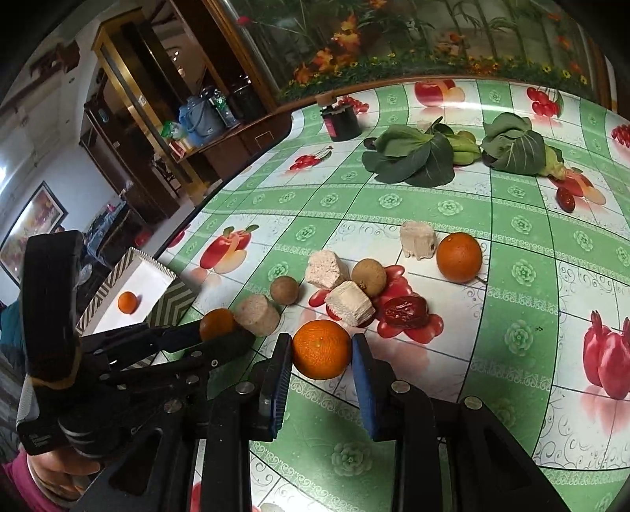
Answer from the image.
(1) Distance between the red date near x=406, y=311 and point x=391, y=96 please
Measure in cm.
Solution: 42.8
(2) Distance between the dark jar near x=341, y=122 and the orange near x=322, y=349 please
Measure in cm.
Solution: 37.3
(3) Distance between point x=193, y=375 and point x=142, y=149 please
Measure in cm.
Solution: 436.5
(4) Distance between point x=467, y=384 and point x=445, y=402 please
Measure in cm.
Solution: 5.0
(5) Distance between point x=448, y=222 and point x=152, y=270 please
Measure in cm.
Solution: 39.2
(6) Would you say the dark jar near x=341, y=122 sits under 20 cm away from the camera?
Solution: No
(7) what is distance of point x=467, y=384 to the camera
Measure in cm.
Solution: 10.5
